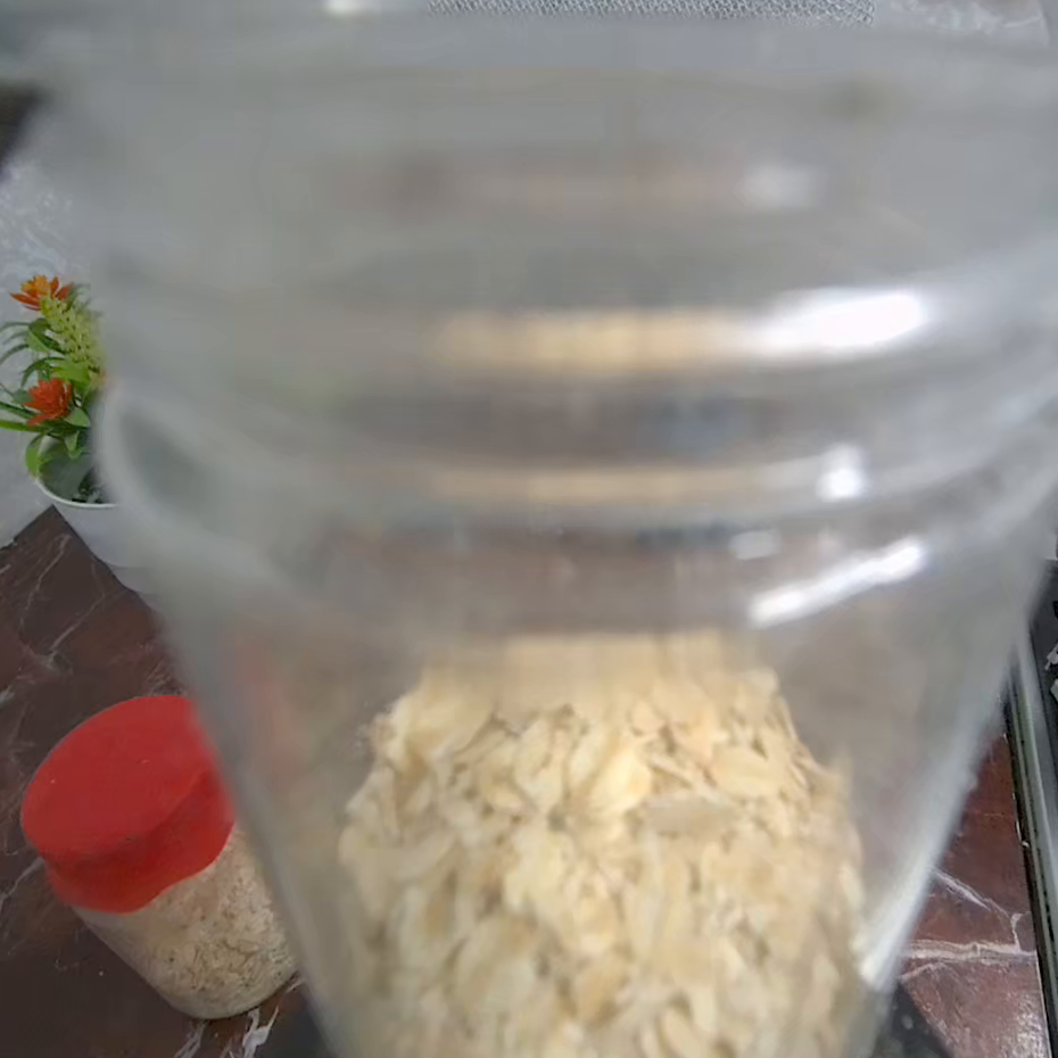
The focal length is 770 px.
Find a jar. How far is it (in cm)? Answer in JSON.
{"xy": [139, 844], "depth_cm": 26.4}
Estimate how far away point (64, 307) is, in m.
0.42
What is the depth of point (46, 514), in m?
0.60
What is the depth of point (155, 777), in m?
0.28
